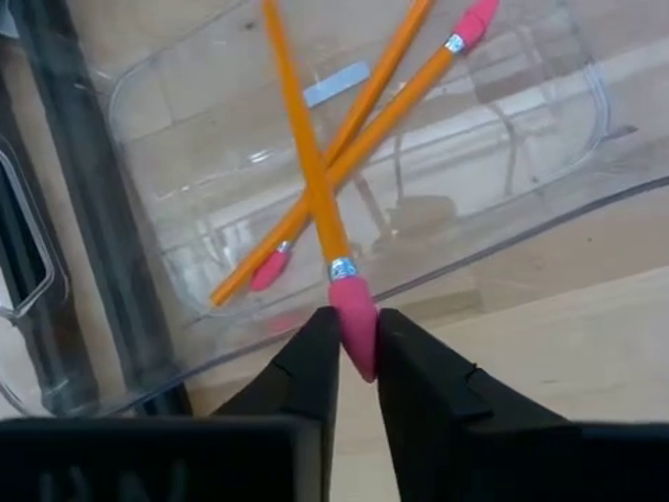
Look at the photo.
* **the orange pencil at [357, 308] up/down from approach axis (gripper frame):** Up 10 mm
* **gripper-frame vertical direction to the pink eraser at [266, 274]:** Down
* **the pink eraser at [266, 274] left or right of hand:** Left
